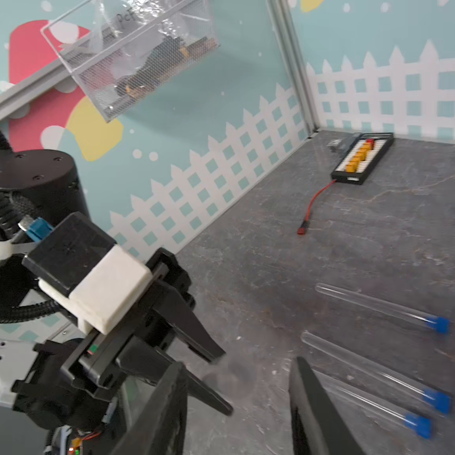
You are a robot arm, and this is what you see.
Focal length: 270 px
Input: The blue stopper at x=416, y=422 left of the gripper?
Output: nope
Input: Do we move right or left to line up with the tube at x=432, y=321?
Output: right
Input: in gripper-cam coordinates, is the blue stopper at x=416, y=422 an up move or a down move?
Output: down
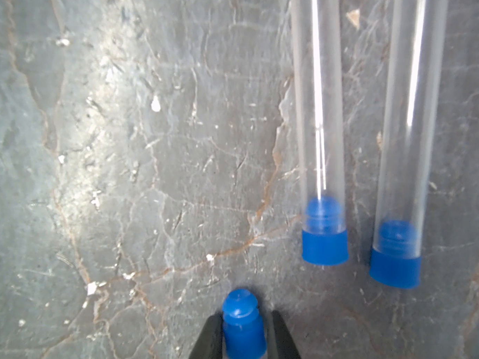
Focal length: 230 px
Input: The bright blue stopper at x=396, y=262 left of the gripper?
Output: nope
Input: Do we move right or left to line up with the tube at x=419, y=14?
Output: right
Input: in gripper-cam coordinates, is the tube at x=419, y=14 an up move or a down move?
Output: up
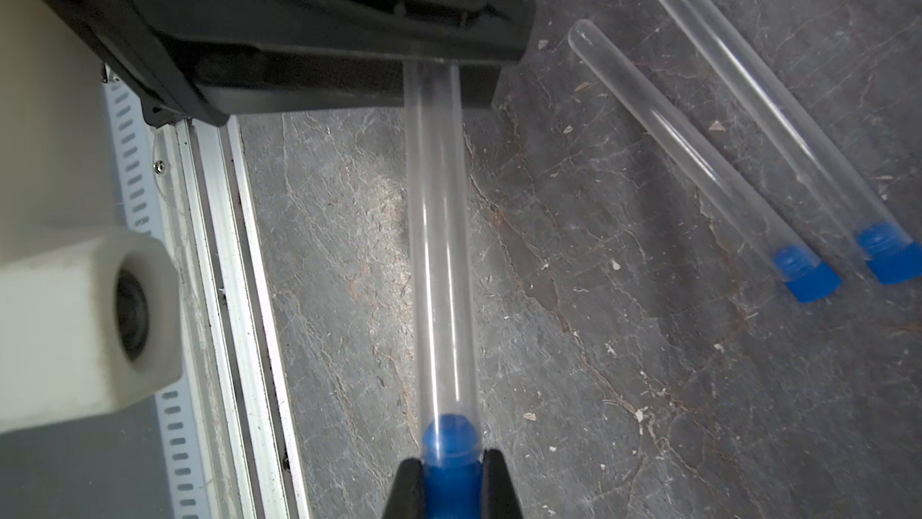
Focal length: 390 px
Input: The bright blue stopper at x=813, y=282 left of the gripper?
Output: nope
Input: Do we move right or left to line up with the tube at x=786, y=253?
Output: right
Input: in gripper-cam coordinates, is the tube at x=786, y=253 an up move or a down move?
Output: up
